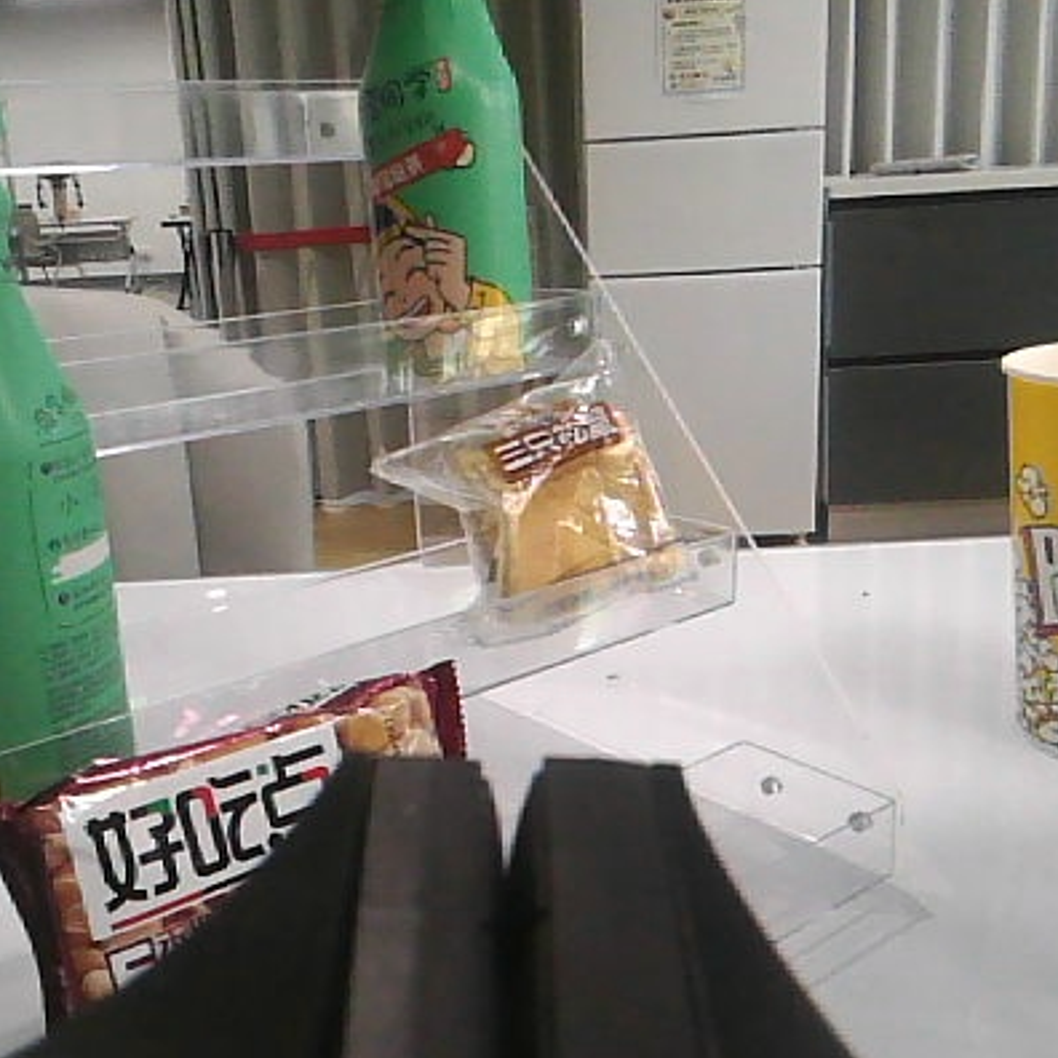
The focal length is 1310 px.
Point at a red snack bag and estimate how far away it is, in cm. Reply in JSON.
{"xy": [121, 853], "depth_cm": 34.0}
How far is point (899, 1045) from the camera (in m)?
0.422
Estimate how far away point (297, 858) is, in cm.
9.6
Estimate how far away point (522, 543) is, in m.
0.489
